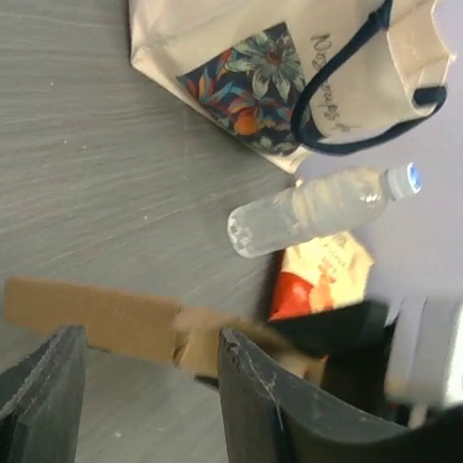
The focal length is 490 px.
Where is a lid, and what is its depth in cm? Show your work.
Location: (401, 180)
Edge pixels: (385, 187), (418, 176)
Apparent size = sqrt((418 - 385)^2 + (187 - 176)^2) = 35 px
Physical size: about 3.2 cm
Depth = focal length * physical size / apparent size = 490 * 3.2 / 35 = 44.8 cm
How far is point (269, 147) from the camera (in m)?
0.620
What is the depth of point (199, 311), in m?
0.244
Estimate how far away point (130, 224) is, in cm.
47.3
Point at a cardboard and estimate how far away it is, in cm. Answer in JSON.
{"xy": [142, 326], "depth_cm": 24.6}
